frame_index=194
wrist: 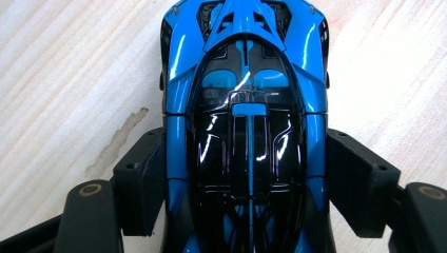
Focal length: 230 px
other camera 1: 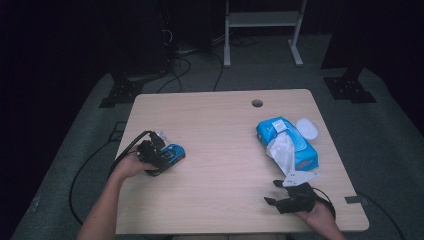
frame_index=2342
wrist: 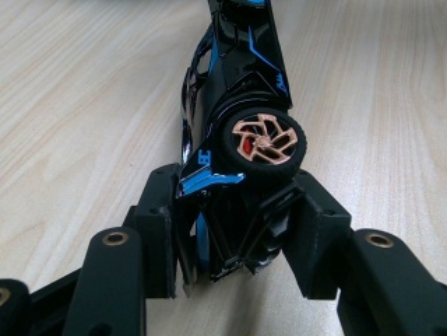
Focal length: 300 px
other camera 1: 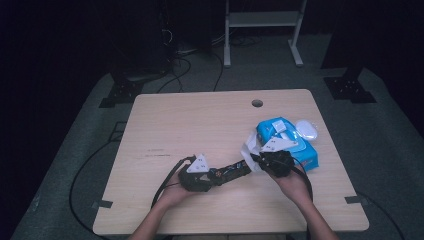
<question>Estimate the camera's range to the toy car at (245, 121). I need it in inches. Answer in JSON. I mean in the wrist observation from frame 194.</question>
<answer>{"estimate_in": 3.0}</answer>
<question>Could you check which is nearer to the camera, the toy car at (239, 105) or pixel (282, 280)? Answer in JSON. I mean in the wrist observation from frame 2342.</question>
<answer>{"estimate": "toy car at (239, 105)"}</answer>
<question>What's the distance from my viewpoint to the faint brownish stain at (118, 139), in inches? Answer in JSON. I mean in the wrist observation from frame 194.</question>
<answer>{"estimate_in": 4.5}</answer>
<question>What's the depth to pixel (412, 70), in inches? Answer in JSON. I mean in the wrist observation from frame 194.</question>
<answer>{"estimate_in": 4.4}</answer>
